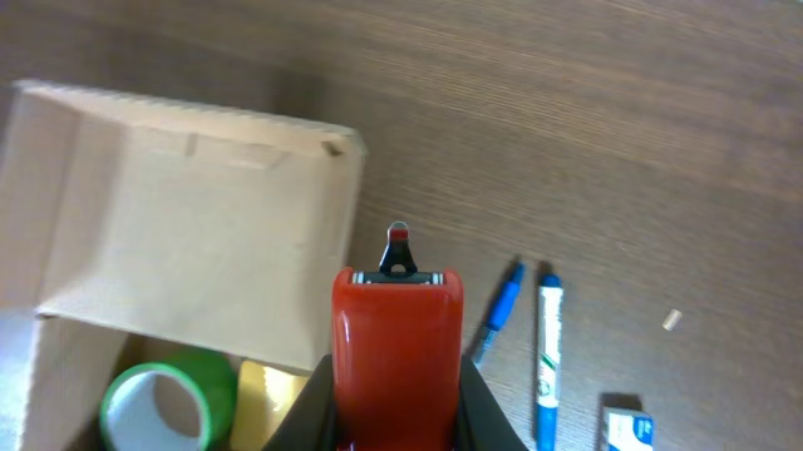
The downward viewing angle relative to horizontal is 85 degrees.
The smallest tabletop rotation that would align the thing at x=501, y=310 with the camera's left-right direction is 64 degrees.
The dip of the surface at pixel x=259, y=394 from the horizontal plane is 4 degrees.
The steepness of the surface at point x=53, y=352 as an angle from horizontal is 88 degrees.
